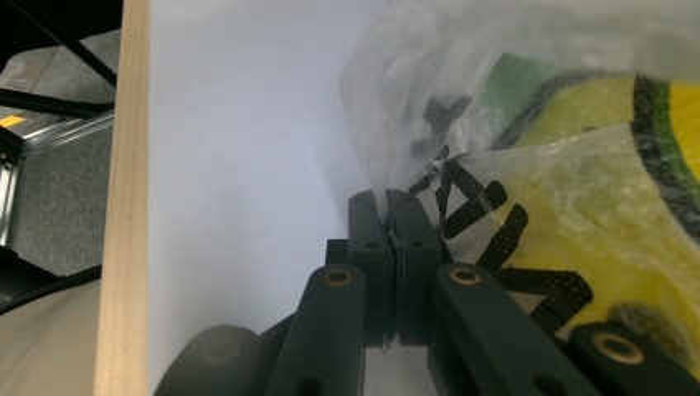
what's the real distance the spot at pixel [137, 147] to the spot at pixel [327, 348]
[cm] 16.9cm
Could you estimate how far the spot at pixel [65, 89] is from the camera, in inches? 48.8in
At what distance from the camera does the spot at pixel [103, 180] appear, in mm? 1038mm
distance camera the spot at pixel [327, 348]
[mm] 53mm
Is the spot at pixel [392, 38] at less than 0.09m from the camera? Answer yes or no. No
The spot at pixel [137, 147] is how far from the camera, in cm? 17.8cm
